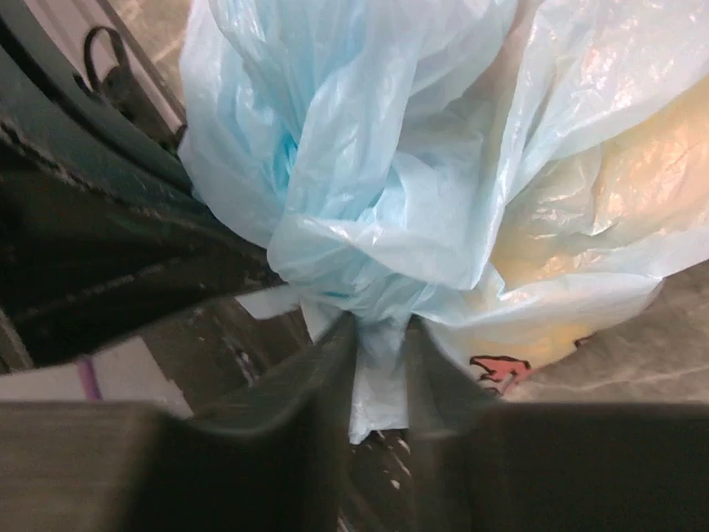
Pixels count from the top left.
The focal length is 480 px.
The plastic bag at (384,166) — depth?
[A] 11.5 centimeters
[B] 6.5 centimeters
[A] 11.5 centimeters
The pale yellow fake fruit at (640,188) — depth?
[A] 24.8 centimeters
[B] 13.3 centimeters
[B] 13.3 centimeters
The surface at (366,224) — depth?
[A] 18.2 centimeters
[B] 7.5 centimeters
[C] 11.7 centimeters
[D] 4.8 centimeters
[C] 11.7 centimeters
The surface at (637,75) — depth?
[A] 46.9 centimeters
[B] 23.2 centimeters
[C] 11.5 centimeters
[C] 11.5 centimeters
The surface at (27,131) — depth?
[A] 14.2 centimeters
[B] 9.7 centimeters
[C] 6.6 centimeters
[B] 9.7 centimeters
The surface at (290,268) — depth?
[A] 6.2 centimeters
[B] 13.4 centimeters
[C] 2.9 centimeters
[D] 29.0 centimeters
[B] 13.4 centimeters
